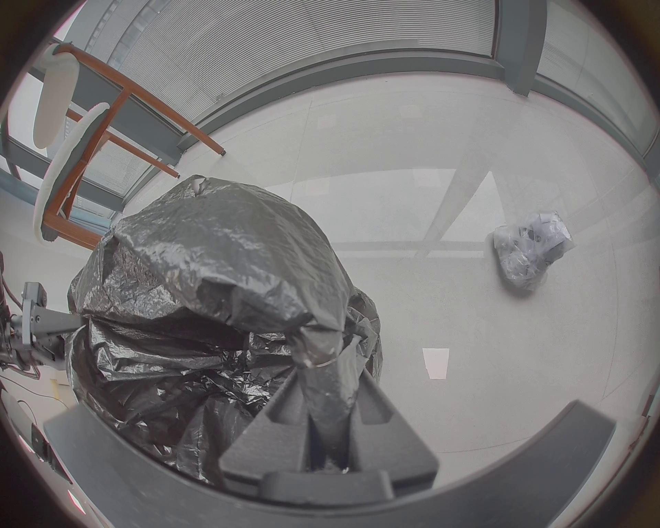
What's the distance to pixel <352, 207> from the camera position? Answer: 11.7 in
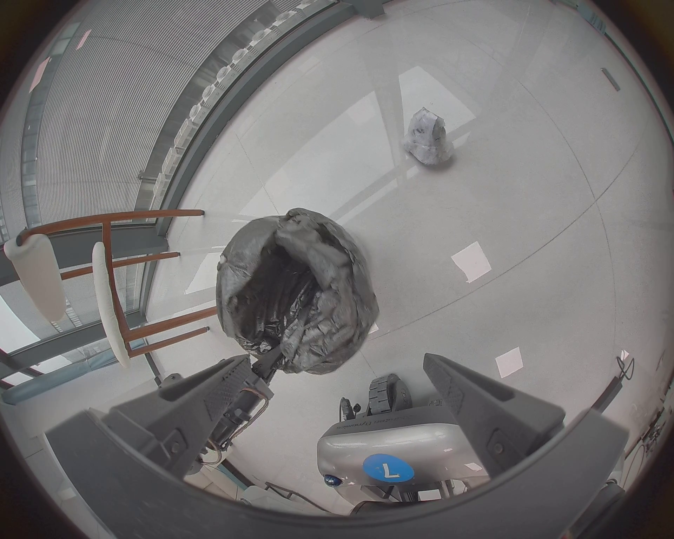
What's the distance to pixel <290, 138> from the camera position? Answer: 17.2 in
